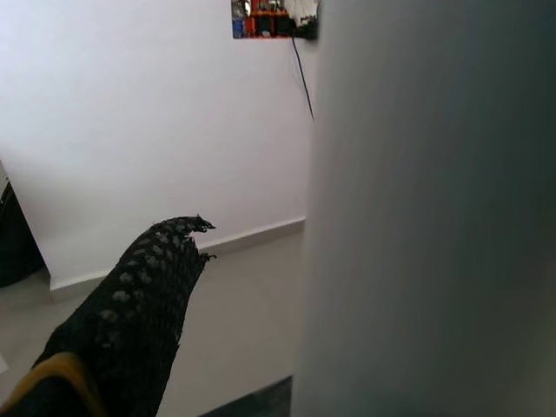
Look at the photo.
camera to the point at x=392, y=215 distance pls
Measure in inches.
Its depth is about 4.7 inches.
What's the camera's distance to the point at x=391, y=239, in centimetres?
Roughly 12.1 centimetres from the viewpoint.
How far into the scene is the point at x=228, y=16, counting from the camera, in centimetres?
Somewhere near 107.9 centimetres.
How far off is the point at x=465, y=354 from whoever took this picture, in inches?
Around 4.6 inches.
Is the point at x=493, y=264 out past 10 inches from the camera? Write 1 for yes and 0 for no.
0
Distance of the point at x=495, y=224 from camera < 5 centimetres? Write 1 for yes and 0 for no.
0
